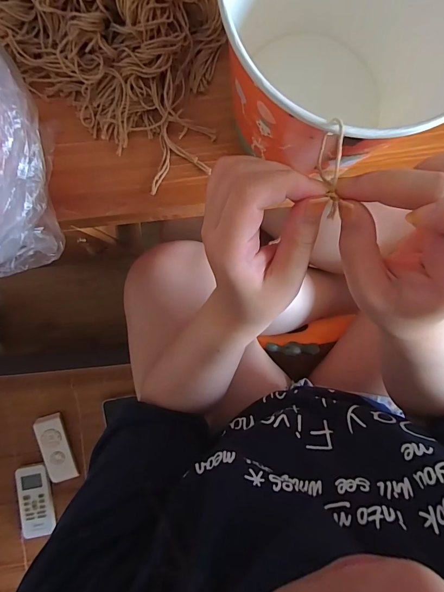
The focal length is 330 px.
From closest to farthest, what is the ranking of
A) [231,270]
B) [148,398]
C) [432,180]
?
1. [432,180]
2. [231,270]
3. [148,398]

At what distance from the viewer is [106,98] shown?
28.4 cm

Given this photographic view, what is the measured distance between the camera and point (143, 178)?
0.30 m

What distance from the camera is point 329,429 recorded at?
34.5 cm

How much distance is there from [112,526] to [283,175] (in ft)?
0.90

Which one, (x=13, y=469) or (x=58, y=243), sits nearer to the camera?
(x=58, y=243)

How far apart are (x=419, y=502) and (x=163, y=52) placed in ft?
1.33

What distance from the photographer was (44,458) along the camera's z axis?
0.62 m

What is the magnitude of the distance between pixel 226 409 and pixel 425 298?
13.65 inches

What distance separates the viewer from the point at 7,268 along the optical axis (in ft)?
0.96

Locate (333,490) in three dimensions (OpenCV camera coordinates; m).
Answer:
(0.094, 0.164, 0.279)

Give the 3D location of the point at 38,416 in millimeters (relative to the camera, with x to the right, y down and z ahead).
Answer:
(-348, 229, 627)

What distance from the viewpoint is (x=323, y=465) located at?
1.014 ft

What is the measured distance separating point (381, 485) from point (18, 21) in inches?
18.99

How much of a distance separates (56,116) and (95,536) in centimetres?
34.6

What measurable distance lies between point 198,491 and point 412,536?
6.16 inches

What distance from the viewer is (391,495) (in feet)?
0.87

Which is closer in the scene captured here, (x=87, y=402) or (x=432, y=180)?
(x=432, y=180)

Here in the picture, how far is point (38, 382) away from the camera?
0.61 metres

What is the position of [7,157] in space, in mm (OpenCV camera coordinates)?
(-144, -92, 222)

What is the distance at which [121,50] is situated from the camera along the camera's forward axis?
26.6cm

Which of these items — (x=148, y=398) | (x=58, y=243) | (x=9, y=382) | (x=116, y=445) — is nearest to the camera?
(x=58, y=243)

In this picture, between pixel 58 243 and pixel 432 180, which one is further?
pixel 58 243
